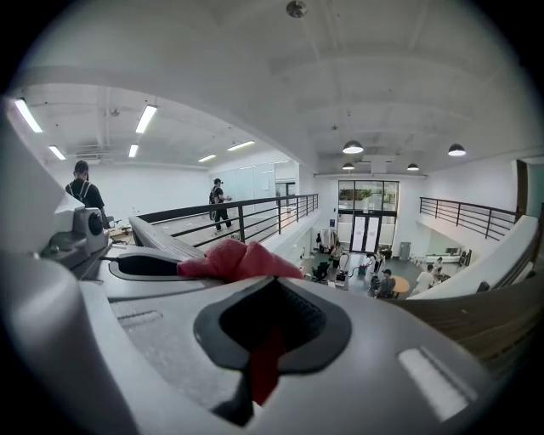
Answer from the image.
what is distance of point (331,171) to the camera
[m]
6.561 m
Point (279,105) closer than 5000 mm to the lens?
yes
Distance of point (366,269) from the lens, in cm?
504.3 cm
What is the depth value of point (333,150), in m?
5.715 m
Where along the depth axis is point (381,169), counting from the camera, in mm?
4246 mm
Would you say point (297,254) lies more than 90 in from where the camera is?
yes
